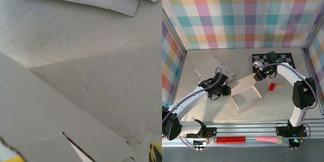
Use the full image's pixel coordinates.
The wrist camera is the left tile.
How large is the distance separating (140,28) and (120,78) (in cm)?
7.5

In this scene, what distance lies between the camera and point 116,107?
0.23 meters

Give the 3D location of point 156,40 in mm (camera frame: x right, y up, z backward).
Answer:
(98, 52, -225)

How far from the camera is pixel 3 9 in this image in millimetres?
368

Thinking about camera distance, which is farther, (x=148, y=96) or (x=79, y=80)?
(x=79, y=80)

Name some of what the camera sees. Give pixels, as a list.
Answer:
- panel (15, 115)

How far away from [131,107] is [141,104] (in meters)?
0.01

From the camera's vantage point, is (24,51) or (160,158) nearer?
(160,158)

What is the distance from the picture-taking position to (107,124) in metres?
0.23

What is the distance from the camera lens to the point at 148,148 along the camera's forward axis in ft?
0.65

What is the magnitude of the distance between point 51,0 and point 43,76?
136mm

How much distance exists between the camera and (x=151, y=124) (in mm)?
203

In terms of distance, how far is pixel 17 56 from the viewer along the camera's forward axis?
0.32m

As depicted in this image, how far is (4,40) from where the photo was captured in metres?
0.34

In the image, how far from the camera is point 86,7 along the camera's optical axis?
0.29 metres

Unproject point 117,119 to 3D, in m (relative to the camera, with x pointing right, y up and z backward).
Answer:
(0.046, -0.048, -0.221)

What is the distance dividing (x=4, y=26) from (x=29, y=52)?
9.0 cm

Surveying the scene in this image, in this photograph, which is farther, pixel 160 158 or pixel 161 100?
pixel 161 100
